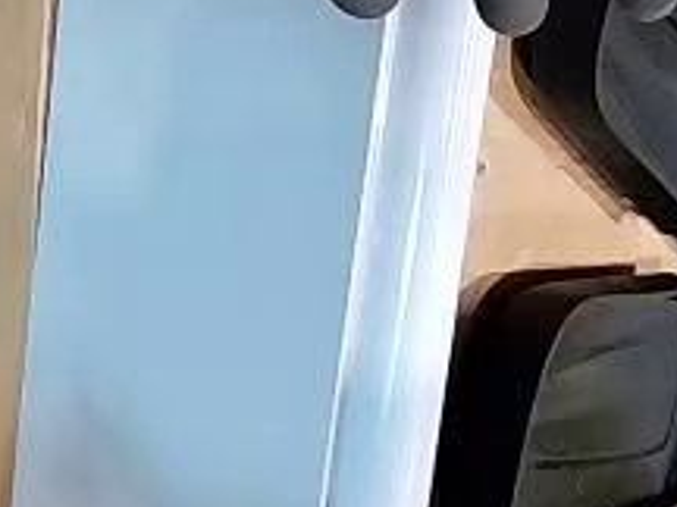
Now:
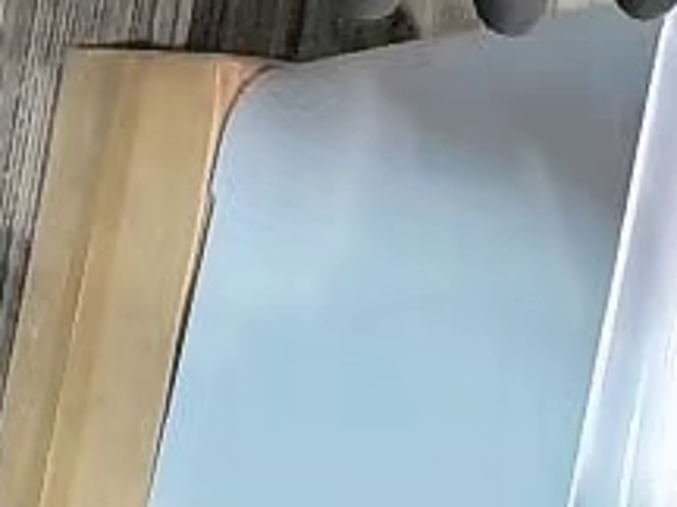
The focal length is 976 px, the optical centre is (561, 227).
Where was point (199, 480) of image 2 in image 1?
[85, 258]
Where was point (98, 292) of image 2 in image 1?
out of view
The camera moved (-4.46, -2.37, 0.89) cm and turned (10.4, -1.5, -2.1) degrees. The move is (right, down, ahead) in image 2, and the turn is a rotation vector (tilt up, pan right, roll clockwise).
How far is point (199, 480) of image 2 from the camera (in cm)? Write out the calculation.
In image 1: (85, 258)
Lens distortion: small
Corrected for the turn = (85, 258) rotated by (-10.4, 1.5, 2.1) degrees = (103, 419)
Disparity in x = 103 − 199 = -96 px
Pixels from centre = 103 − 561 = -458 px
Depth = (focal length × move right − pixels from centre × move ahead) / disparity = (976 × (-4.46) − (-458) × 0.89) / (-96) = (-4352.96 − (-407.62)) / (-96) = -3945.34 / (-96) = 41.1 cm
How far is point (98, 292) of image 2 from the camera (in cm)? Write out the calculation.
In image 1: out of view, so can't triangulate
Estimated depth ≈ 49.6 cm
